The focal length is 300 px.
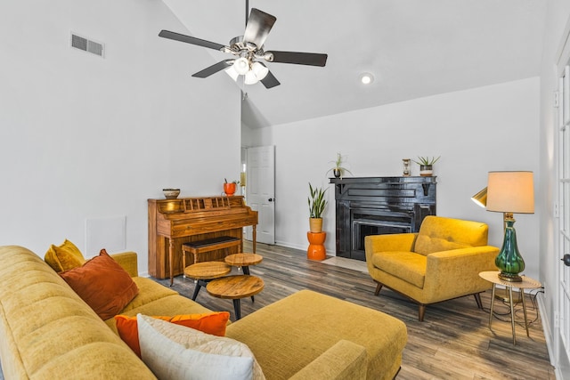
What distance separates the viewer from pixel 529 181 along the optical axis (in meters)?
2.38

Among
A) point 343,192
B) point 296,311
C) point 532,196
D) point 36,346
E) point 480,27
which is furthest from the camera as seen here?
point 343,192

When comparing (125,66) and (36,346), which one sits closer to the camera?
(36,346)

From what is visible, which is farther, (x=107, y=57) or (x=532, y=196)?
(x=107, y=57)

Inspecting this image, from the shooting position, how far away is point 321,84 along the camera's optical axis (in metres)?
4.37

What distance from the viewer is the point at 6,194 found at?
9.41 ft

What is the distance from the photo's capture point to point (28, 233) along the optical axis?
3010 millimetres

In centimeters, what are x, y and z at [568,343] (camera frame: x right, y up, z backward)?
(150, -81, -157)

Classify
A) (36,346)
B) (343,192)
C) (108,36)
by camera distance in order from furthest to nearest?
(343,192), (108,36), (36,346)

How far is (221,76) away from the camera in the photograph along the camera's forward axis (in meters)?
4.66

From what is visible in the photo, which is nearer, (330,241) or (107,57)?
(107,57)

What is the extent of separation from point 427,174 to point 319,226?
180 centimetres

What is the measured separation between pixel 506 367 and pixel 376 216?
263cm

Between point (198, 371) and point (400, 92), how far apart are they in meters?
4.19

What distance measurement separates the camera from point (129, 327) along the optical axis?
39.0 inches

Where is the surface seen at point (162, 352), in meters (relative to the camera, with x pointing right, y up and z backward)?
(-0.34, -0.45, -0.83)

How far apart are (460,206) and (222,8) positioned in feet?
12.7

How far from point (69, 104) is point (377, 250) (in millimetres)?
3713

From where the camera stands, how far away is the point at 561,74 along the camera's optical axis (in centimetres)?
182

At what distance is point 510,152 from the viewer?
3.41 meters

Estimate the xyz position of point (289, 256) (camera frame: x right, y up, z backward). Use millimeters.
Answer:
(81, -1109, -4926)

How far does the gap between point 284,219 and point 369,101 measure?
2.62 m

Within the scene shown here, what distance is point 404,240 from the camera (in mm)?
3375
